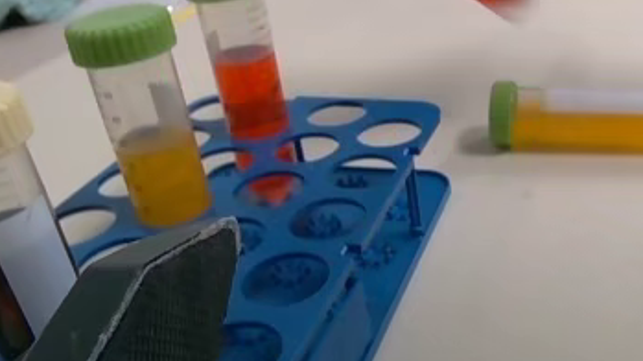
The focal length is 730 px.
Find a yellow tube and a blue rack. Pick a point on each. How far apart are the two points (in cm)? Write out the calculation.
Yellow tube: at (551, 120), depth ≈ 37.3 cm
Blue rack: at (330, 258), depth ≈ 23.7 cm
Gap in the image plane ≈ 11.1 cm
Depth gap = 37.3 - 23.7 = 13.6 cm
Total distance = √(gap in the image plane² + depth gap²) = √(11.1² + 13.6²) = 17.6 cm
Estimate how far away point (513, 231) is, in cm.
32.2
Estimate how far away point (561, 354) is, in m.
0.251
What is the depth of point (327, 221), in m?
0.262
